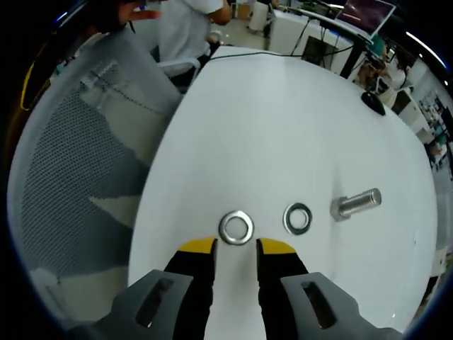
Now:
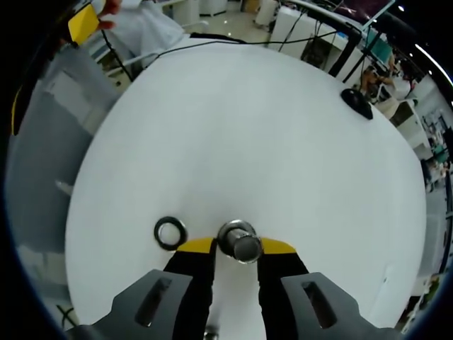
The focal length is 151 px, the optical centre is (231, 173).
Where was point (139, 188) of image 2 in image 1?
[259, 184]
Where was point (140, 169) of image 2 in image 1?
[253, 166]
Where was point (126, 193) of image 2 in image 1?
[243, 192]
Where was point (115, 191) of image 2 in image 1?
[226, 192]
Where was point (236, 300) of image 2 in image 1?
[344, 263]
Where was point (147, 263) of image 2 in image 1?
hidden
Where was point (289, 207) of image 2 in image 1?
[360, 185]
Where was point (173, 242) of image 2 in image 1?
[302, 227]
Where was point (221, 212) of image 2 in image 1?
[329, 193]
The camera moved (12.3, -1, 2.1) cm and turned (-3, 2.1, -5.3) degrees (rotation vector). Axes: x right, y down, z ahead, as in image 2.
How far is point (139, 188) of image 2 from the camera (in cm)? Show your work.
In image 1: (259, 184)
Lens distortion: too large to triangulate
Depth ≈ 14.1 cm
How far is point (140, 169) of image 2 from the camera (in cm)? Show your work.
In image 1: (253, 166)
Lens distortion: too large to triangulate
Depth ≈ 14.8 cm
